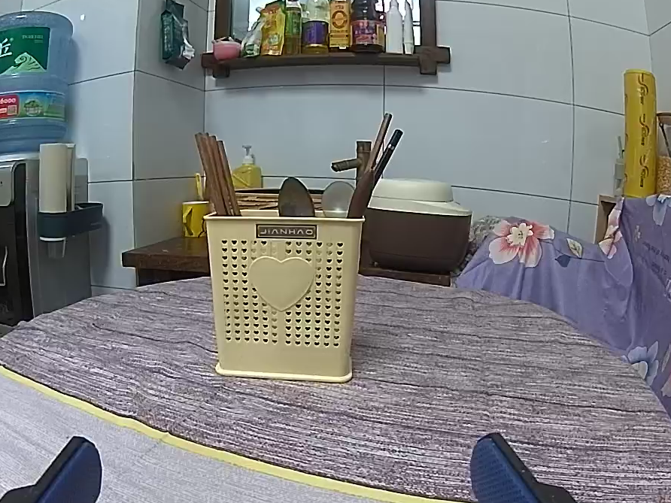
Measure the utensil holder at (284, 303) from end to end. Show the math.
Actual span ≈ 15.2 cm
Edges: (273, 377), (284, 218)
Span in the image = sqrt((284 - 273)^2 + (377 - 218)^2) = 159 px
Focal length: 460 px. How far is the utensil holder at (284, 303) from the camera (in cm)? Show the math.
Distance from the camera = focal length * actual span / span in the image = 460 * 15.2 / 159 = 44.0 cm
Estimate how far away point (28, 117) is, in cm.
96.3
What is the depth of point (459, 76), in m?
1.180
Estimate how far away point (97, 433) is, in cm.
33.7
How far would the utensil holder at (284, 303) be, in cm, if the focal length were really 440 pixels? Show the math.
Distance from the camera = focal length * actual span / span in the image = 440 * 15.2 / 159 = 42.1 cm
